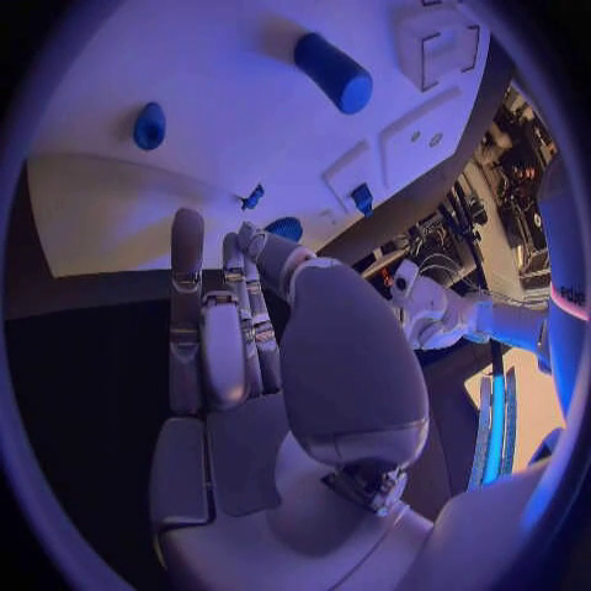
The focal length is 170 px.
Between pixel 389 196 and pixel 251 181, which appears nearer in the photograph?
pixel 251 181

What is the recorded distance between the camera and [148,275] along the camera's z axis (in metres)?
0.15

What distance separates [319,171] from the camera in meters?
0.14

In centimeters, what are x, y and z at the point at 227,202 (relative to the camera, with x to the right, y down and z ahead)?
(-5.5, -6.2, 12.6)

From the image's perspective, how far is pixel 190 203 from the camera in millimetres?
106

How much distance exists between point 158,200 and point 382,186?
0.26 meters

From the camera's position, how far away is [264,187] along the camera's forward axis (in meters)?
0.13

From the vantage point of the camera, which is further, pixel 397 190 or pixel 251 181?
pixel 397 190

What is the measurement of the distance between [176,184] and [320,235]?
8.91 inches

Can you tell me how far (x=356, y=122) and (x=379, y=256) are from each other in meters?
1.58

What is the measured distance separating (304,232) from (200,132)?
0.606 feet

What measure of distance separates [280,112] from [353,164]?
0.299ft

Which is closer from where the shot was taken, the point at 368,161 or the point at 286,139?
the point at 286,139

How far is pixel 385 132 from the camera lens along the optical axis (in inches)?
4.51

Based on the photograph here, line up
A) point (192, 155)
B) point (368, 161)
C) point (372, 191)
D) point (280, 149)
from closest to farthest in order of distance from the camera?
point (192, 155)
point (280, 149)
point (368, 161)
point (372, 191)

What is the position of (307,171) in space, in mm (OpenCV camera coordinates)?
(14, -89, 136)

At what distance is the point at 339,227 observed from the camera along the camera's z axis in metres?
0.28

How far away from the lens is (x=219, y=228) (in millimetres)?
148

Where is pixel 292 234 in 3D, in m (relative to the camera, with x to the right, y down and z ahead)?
(0.000, -0.058, 0.200)

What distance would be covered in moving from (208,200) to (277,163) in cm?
5.9

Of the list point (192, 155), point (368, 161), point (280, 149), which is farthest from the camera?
point (368, 161)

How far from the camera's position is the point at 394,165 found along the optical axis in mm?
161

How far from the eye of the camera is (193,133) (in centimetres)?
6.6
